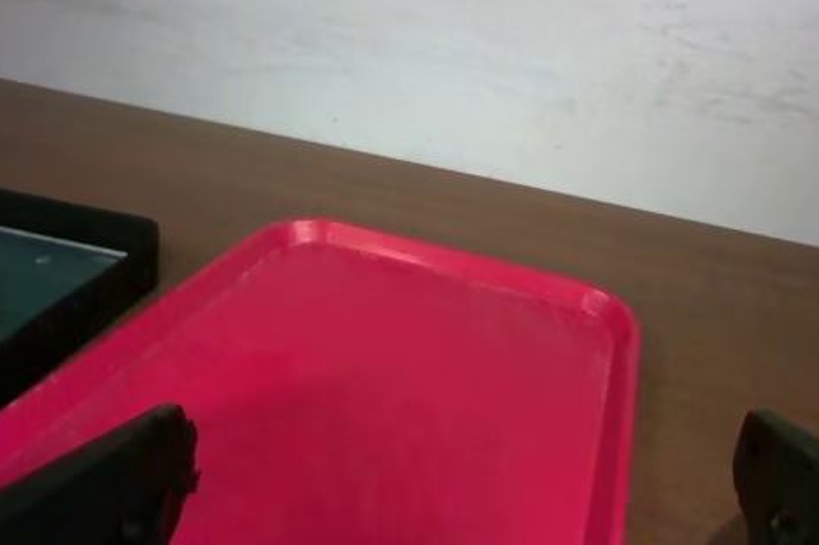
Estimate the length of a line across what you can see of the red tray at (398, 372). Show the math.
Actual size ≈ 32.6 cm
Opposite edges: (42, 382), (633, 382)
Size in the image = 633 - 42 = 591 px
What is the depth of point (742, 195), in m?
0.581
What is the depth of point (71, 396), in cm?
30.3
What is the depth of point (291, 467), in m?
0.284
